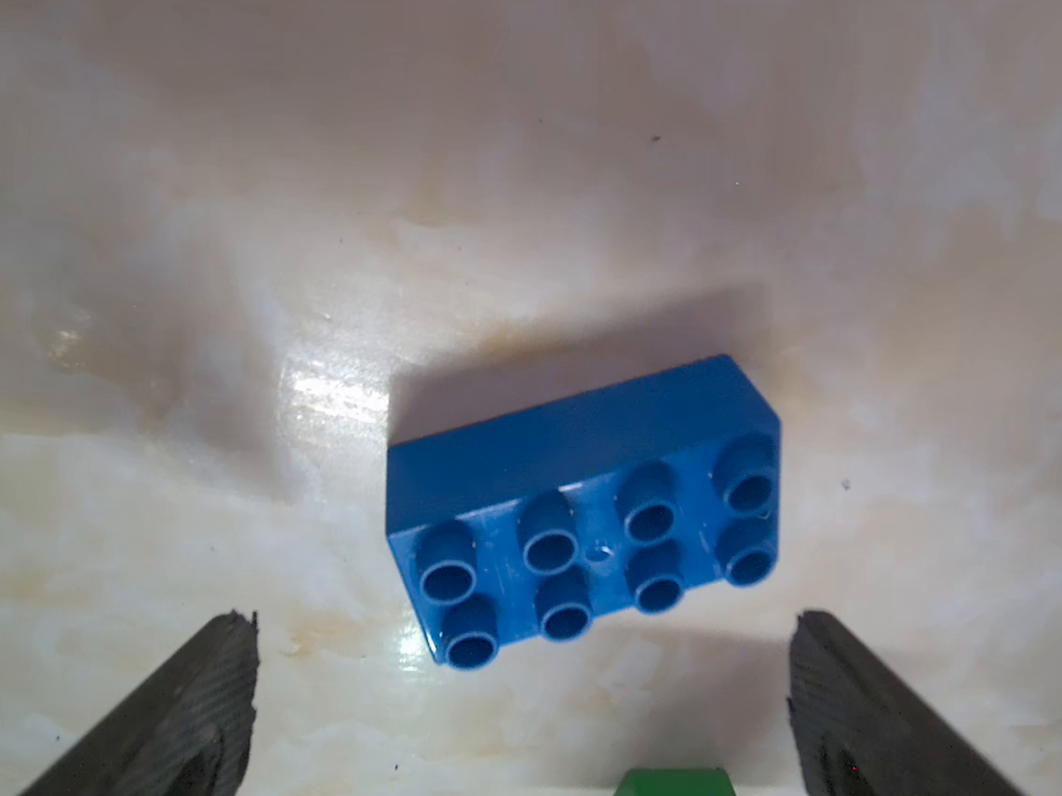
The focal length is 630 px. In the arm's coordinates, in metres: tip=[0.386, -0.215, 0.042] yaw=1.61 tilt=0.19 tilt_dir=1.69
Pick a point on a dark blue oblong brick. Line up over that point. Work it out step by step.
Dark blue oblong brick: pixel (583, 510)
Going straight down, the gripper lands at: (502, 609)
Offset right in the image ≈ 0.014 m
Offset up in the image ≈ 0.016 m
Image right, in the arm's axes = (cos(yaw), sin(yaw)) = (cos(1.61), sin(1.61)) = (-0.039, 0.999)
Image up, in the arm's axes = (-sin(yaw), cos(yaw)) = (-0.999, -0.039)
Move = offset right × image right + offset up × image up = 0.014 × (-0.039, 0.999) + 0.016 × (-0.999, -0.039) = (-0.017, 0.013) m
New position = tip + move = (0.386, -0.215) + (-0.017, 0.013) = (0.369, -0.202) m
Length of the move = √((-0.017)² + 0.013²) = 0.021 m
Lined up before the move (within 0.02 m)? 0.021 ≥ 0.02, so no
